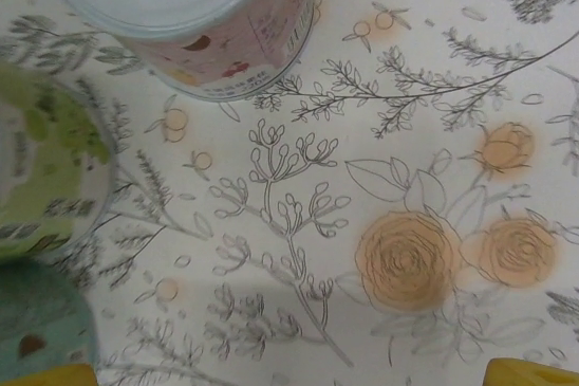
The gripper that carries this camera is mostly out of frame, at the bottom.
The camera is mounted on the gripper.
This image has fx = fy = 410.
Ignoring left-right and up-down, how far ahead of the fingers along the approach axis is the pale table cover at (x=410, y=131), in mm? About 89 mm along the axis.
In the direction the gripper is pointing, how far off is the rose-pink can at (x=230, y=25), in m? 0.05 m in the pointing direction.
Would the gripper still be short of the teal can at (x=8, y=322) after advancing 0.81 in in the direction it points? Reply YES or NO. YES
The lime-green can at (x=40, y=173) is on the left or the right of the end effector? Left, judging by the image.
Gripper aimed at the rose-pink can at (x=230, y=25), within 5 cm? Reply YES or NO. NO
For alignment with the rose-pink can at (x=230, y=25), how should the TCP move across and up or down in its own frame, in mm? To line the gripper up with the rose-pink can at (x=230, y=25) in its own frame, it should move 15 mm to the left and 74 mm up.
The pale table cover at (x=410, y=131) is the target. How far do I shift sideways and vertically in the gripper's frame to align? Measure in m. You'd move 0.05 m to the right and 0.04 m up.
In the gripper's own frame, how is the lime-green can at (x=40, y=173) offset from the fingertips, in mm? The hand-frame displacement from the fingertips to the lime-green can at (x=40, y=173) is 76 mm to the left, 33 mm up and 52 mm forward.
